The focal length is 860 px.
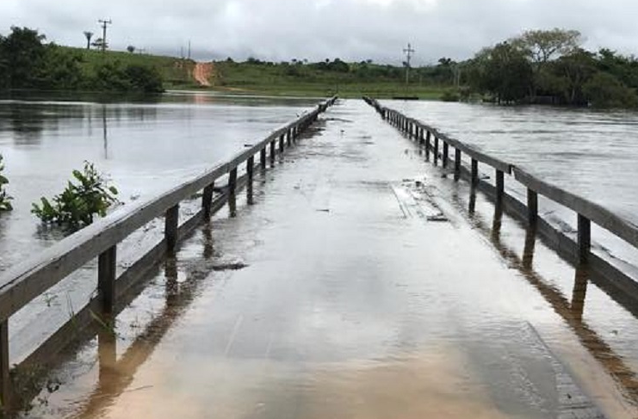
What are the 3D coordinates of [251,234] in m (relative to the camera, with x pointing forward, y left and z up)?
(10.09, 0.79, -0.29)

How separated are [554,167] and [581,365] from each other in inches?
663

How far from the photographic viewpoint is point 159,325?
6.23m

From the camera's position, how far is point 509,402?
15.6 feet

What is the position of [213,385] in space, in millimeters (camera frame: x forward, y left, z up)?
(4966, 609, -1023)

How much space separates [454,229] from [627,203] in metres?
5.46

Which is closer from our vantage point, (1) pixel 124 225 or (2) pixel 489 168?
(1) pixel 124 225

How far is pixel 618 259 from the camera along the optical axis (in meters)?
8.91

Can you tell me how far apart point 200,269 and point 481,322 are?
2936 millimetres

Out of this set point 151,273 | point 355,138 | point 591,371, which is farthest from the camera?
point 355,138

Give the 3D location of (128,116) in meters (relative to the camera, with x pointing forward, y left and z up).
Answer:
(42.30, 9.39, 4.59)

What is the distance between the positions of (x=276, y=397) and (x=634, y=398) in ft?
6.68

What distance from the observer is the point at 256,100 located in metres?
79.5

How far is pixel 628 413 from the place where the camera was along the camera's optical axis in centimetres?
465

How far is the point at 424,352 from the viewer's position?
5.62m

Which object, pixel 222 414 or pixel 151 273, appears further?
pixel 151 273

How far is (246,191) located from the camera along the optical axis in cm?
1433

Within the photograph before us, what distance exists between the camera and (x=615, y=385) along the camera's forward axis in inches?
201

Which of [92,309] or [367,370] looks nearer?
[367,370]

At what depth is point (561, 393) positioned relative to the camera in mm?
4927

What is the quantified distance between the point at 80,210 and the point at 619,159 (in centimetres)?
1797

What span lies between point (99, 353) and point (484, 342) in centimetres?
257

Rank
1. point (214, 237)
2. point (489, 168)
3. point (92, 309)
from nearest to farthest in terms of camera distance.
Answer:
point (92, 309)
point (214, 237)
point (489, 168)
